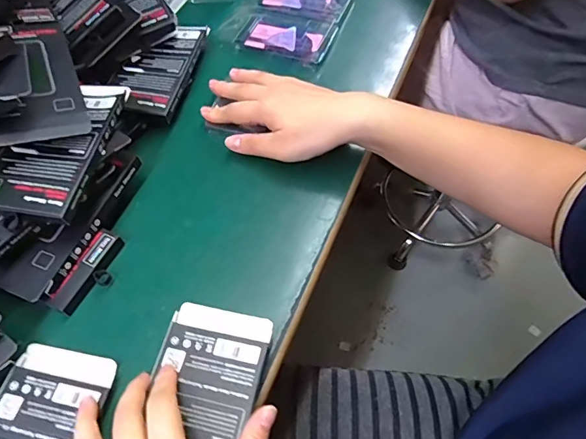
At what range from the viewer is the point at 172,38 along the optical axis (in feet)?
1.561

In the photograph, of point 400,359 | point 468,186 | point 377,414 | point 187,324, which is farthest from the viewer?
point 400,359

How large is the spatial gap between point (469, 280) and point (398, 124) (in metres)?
0.826

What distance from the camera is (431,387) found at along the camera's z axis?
0.462 metres

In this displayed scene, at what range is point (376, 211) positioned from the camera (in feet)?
3.575

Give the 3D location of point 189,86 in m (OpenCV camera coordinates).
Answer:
(-0.112, -0.142, 0.463)

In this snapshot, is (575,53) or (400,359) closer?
(575,53)

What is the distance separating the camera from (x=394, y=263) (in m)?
1.101

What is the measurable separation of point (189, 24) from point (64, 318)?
0.364 m

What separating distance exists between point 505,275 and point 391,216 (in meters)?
0.305

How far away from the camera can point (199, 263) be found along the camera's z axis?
354 mm

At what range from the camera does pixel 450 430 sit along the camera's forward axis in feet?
1.343

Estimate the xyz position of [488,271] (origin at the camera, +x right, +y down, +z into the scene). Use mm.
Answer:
(474, 128, 1067)

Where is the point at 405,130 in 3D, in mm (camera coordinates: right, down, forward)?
(92, -73, 366)

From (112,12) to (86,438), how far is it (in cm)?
38.0

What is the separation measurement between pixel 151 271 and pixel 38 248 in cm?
9.1

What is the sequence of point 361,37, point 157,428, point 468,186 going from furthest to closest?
point 361,37 → point 468,186 → point 157,428

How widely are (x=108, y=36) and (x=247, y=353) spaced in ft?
1.094

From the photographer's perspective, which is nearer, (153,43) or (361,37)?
(153,43)

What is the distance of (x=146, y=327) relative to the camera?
0.321 metres

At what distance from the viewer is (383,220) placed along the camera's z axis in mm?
1091

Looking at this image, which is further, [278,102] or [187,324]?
[278,102]

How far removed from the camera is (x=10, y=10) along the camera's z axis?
40.5 centimetres
